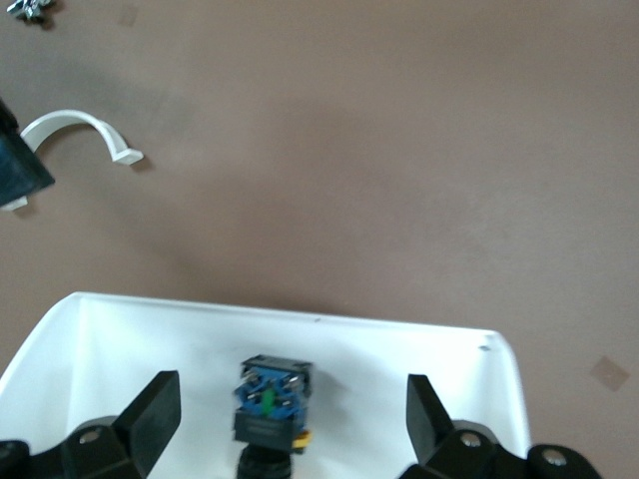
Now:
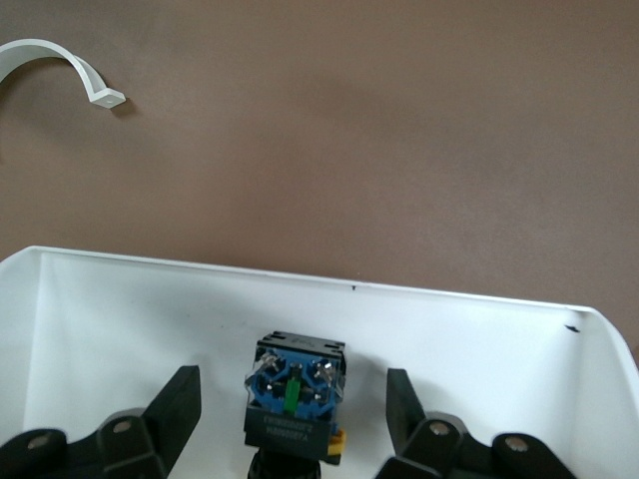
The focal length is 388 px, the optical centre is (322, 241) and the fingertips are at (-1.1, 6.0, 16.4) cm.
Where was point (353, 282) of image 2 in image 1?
[317, 316]
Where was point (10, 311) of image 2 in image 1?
[58, 345]
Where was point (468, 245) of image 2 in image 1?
[442, 276]
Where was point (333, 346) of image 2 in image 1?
[300, 365]
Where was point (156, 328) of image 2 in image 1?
[167, 357]
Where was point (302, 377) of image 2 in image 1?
[275, 388]
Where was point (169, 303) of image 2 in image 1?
[176, 335]
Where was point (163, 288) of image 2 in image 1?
[172, 324]
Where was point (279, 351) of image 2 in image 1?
[258, 369]
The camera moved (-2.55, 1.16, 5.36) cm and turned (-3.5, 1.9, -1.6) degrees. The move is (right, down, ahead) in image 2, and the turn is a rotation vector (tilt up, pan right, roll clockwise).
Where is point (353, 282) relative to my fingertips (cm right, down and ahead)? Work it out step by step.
In image 1: (317, 316)
Lens distortion: small
Corrected for the turn = (317, 316) rotated by (3.5, -1.9, 1.6) degrees = (302, 291)
Shift in x = 302 - 353 = -51 px
Pixels from centre = 302 - 322 = -20 px
Depth = (focal length * move right - pixels from centre * move ahead) / shift = (388 * (-2.55) - (-20) * 5.36) / (-51) = (-989.4 - (-107.2)) / (-51) = -882.2 / (-51) = 17.3 cm
Right of the camera = (x - centre x) * depth / focal length = (353 - 322) * 17.3 / 388 = 1.4 cm
Down from the camera = (y - centre y) * depth / focal length = (282 - 241) * 17.3 / 388 = 1.8 cm
From the fingertips = (right, down, depth) - fingertips = (1.4, 1.8, 17.3) - (-1.1, 6.0, 16.4) = (2.5, -4.2, 0.9) cm
Would closing now pinch that exact spot? no
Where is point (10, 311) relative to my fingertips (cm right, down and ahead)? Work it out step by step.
In image 1: (58, 345)
Lens distortion: small
Corrected for the turn = (58, 345) rotated by (3.5, -1.9, 1.6) degrees = (40, 314)
Shift in x = 40 - 10 = 30 px
Pixels from centre = 40 - 322 = -282 px
Depth = (focal length * move right - pixels from centre * move ahead) / shift = (388 * (-2.55) - (-282) * 5.36) / 30 = (-989.4 - (-1511.52)) / 30 = 522.12 / 30 = 17.4 cm
Right of the camera ≈ -14.2 cm
Down from the camera ≈ 3.2 cm
From the fingertips = (right, down, depth) - fingertips = (-14.2, 3.2, 17.4) - (-1.1, 6.0, 16.4) = (-13.1, -2.8, 1.0) cm
Would closing now pinch that exact spot? no
